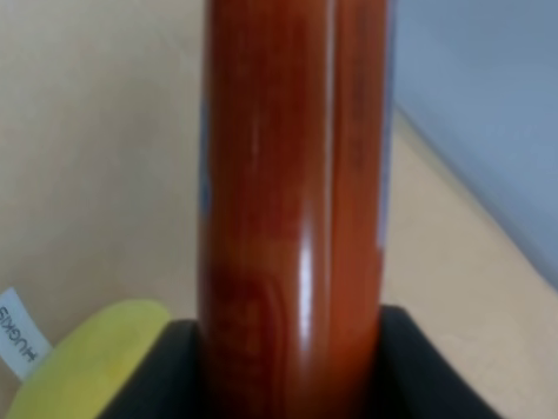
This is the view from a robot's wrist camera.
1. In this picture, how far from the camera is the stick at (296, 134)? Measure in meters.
0.093 meters
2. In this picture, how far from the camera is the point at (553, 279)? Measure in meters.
0.459 meters
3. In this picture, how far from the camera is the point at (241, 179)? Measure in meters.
0.095 meters
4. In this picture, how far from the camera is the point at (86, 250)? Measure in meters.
0.398 meters
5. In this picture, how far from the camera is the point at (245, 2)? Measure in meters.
0.094 meters
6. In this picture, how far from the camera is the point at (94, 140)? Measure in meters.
0.433 meters
